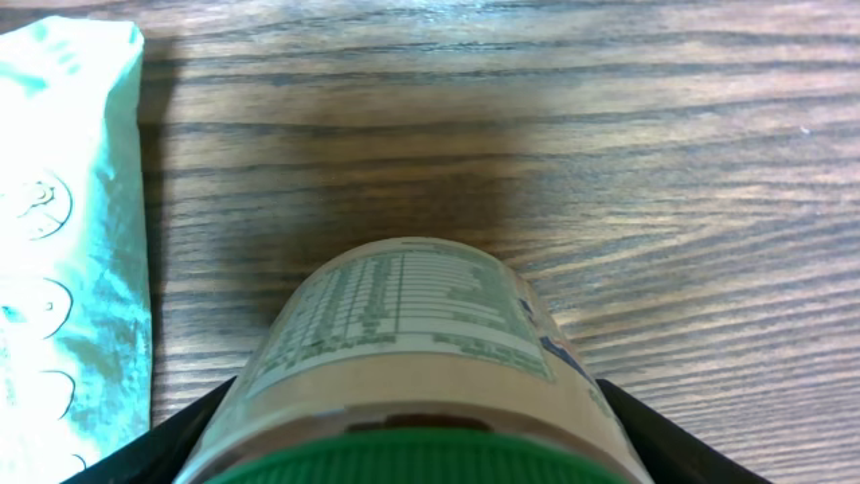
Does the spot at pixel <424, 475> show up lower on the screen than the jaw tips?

yes

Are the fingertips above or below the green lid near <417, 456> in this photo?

above

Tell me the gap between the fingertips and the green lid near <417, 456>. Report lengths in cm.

5.0 cm

